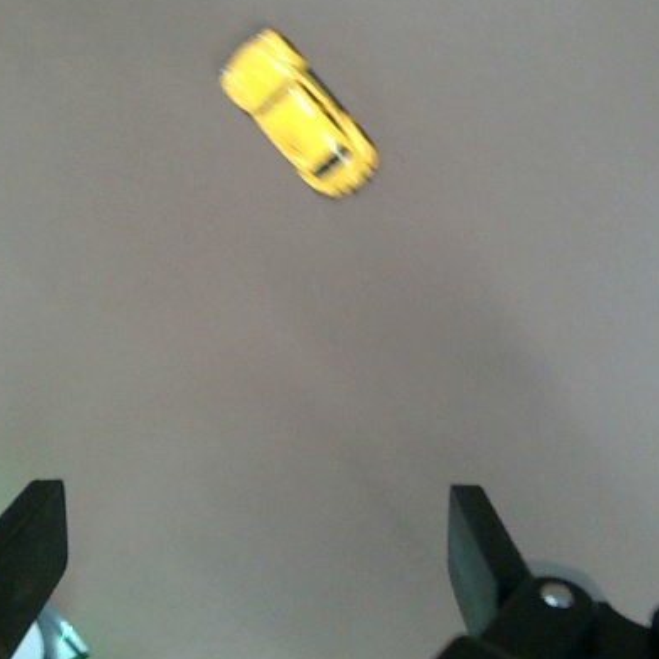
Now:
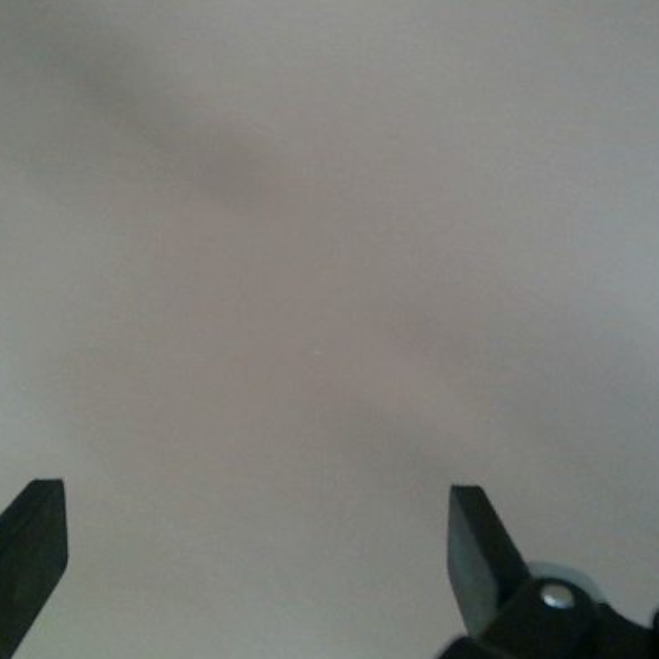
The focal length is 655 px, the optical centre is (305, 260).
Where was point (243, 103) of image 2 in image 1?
[557, 292]
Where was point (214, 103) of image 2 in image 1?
[530, 284]
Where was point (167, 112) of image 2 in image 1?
[482, 278]
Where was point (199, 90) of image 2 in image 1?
[520, 269]
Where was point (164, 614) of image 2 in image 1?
out of view
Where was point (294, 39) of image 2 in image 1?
[626, 255]
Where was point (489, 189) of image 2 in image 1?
out of view
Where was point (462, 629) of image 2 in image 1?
on the gripper
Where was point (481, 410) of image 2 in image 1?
out of view
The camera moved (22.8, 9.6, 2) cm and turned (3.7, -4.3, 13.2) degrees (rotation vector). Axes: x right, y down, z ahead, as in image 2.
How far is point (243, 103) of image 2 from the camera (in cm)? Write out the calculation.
Same point in image 1: (557, 292)
Lens distortion: small
Without the rotation = (557, 292) rotated by (-3.7, 4.3, -13.2) degrees = (621, 270)
Parallax in x = 621 − 243 = 378 px
Pixels from centre = 621 − 305 = 316 px
Depth = (focal length × move right − pixels from centre × move ahead) / parallax = (655 × 22.8 − 316 × 2) / 378 = (14934 − 632) / 378 = 14302 / 378 = 37.8 cm
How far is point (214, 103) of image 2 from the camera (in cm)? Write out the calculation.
Same point in image 1: (530, 284)
Lens distortion: small
Without the rotation = (530, 284) rotated by (-3.7, 4.3, -13.2) degrees = (591, 268)
Parallax in x = 591 − 214 = 377 px
Pixels from centre = 591 − 305 = 286 px
Depth = (focal length × move right − pixels from centre × move ahead) / parallax = (655 × 22.8 − 286 × 2) / 377 = (14934 − 572) / 377 = 14362 / 377 = 38.1 cm
